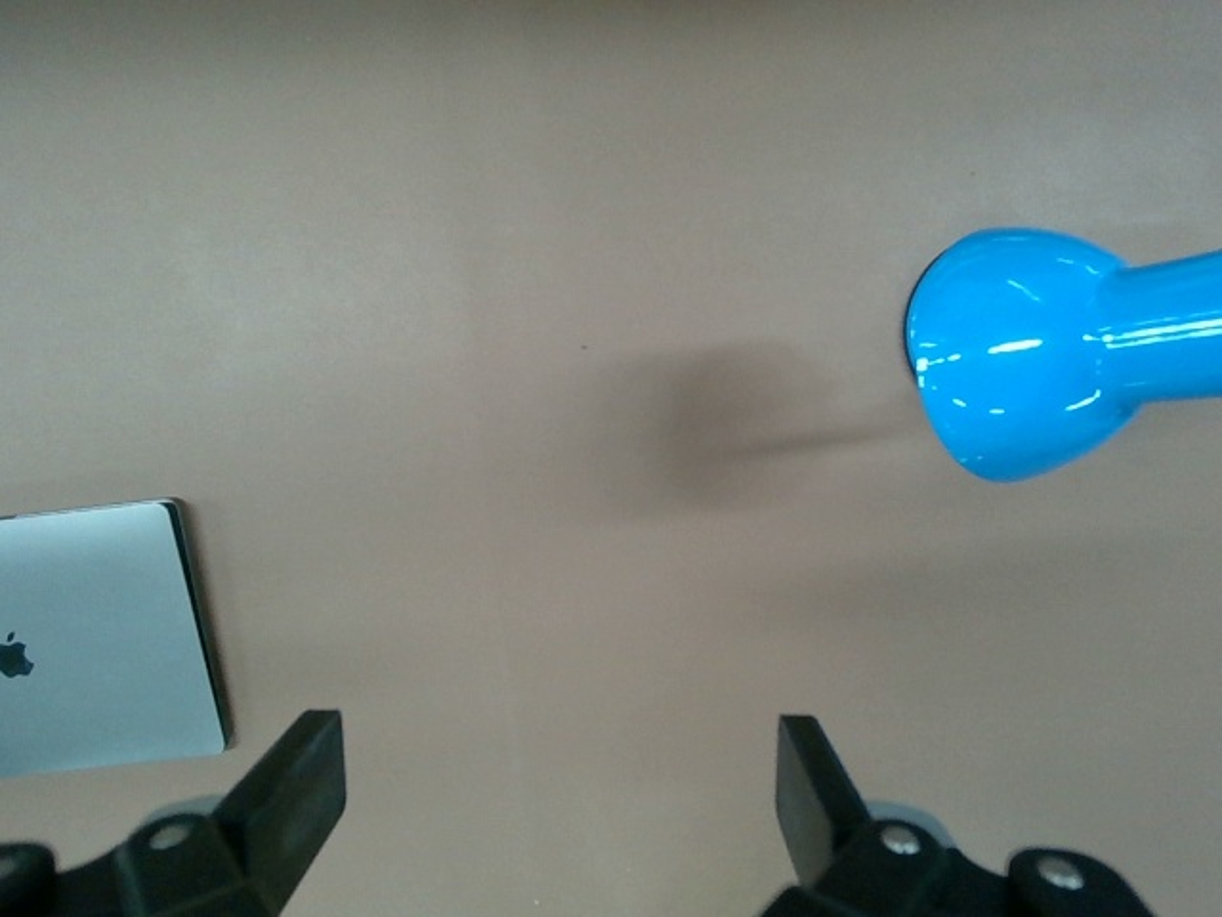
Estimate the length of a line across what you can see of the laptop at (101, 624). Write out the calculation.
True size ≈ 20.9 cm
Opposite edges: (89, 509), (116, 762)
Apparent size = √((116 − 89)² + (762 − 509)²) = 254 px
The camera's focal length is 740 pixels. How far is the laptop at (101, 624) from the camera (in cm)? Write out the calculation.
Distance = focal length × true size ÷ apparent size = 740 × 20.9 ÷ 254 = 60.9 cm
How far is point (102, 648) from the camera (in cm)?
58.1
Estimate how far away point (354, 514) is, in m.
0.574
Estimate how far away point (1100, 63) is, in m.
0.523
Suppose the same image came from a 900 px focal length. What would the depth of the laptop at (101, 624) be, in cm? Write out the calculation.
Distance = focal length × true size ÷ apparent size = 900 × 20.9 ÷ 254 = 74.1 cm
